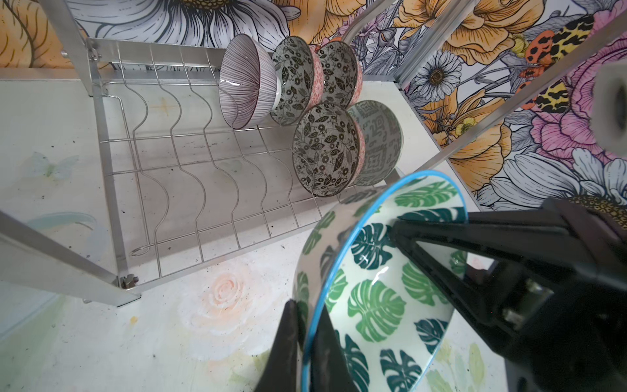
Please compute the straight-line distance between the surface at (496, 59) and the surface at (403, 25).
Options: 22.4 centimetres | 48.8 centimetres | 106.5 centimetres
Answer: 22.4 centimetres
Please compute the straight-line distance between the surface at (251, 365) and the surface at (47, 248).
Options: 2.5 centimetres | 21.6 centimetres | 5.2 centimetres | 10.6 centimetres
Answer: 21.6 centimetres
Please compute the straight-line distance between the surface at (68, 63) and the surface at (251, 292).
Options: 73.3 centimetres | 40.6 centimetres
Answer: 40.6 centimetres
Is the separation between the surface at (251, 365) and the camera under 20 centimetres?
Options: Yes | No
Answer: No
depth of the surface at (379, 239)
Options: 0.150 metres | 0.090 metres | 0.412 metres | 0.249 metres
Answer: 0.150 metres
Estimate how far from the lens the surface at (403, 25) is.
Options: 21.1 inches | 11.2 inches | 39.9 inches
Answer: 21.1 inches
